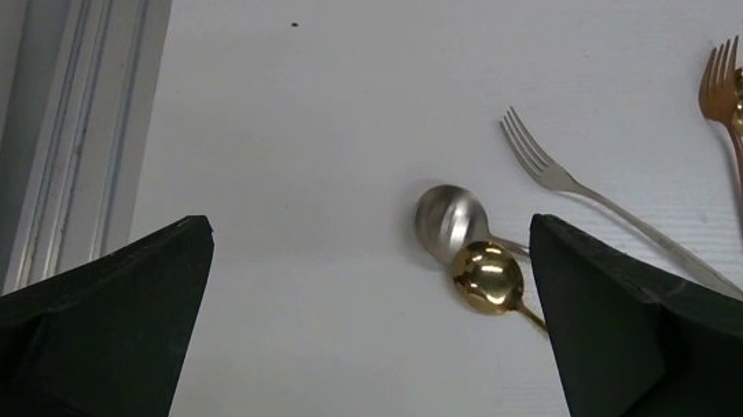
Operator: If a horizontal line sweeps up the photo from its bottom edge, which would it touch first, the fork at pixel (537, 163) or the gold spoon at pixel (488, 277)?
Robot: the gold spoon
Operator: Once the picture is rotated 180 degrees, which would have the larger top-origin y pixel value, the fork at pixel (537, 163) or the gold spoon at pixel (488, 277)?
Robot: the fork
